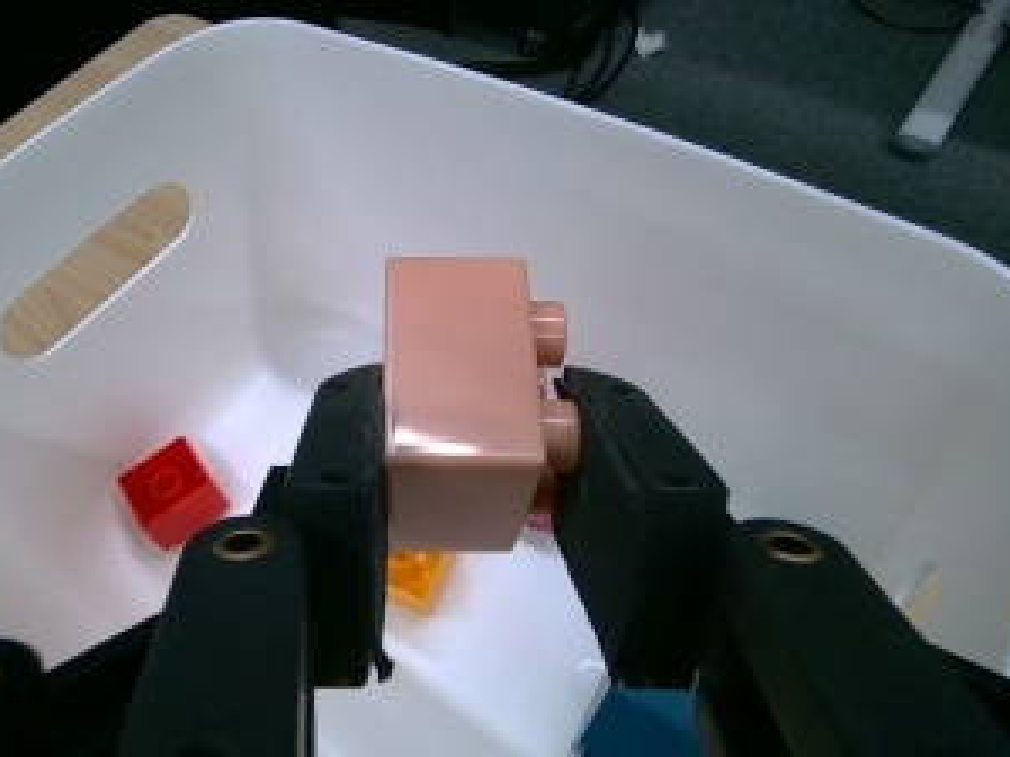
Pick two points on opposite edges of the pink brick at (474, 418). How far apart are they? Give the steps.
True size: about 2.5 cm
Opposite edges: (387, 420), (576, 416)
Size in the image = sqrt((576 - 387)^2 + (420 - 416)^2) = 189 px
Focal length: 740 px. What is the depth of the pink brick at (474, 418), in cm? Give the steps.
Depth = focal length * true size / size in the image = 740 * 2.5 / 189 = 9.8 cm
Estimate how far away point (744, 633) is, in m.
0.067
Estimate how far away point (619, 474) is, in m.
0.080
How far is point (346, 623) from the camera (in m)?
0.080
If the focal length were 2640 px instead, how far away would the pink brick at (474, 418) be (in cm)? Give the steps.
Depth = focal length * true size / size in the image = 2640 * 2.5 / 189 = 34.9 cm
